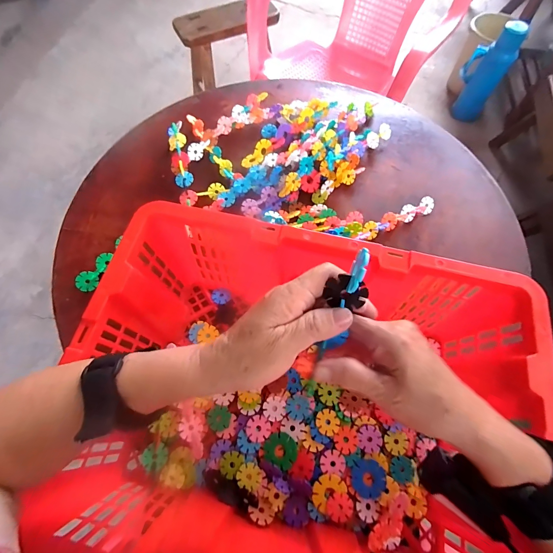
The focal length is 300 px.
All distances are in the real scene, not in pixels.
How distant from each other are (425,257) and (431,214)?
0.255 metres

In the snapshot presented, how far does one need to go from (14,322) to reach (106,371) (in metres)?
1.098

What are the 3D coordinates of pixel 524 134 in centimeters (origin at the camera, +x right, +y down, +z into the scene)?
(105.6, -60.5, 129.8)

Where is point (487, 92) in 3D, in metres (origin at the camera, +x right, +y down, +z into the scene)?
(0.869, -0.758, 1.256)

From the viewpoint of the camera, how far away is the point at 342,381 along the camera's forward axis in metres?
0.220

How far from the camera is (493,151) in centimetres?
131.4

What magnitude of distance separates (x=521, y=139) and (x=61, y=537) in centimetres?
180.6

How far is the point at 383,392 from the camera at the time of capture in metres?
0.213

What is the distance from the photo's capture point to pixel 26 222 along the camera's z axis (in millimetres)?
1145

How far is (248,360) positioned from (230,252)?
234 millimetres

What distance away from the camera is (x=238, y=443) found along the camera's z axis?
394 mm

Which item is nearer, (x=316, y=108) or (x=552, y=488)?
(x=552, y=488)

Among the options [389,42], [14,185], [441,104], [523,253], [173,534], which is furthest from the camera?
[441,104]

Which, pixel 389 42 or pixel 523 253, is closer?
pixel 523 253

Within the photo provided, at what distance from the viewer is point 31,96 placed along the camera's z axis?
4.574 ft

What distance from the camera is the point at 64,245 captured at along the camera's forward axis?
0.518 m

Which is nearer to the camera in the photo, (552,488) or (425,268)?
(552,488)

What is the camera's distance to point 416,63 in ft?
2.337

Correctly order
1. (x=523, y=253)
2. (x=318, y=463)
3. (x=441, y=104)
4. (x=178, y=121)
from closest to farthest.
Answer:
1. (x=318, y=463)
2. (x=523, y=253)
3. (x=178, y=121)
4. (x=441, y=104)

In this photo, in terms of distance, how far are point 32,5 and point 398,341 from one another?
230.1 cm

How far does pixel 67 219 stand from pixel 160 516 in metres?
0.491

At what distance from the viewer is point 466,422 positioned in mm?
203

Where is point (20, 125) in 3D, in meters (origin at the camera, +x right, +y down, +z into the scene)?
(-1.124, -0.664, 1.338)
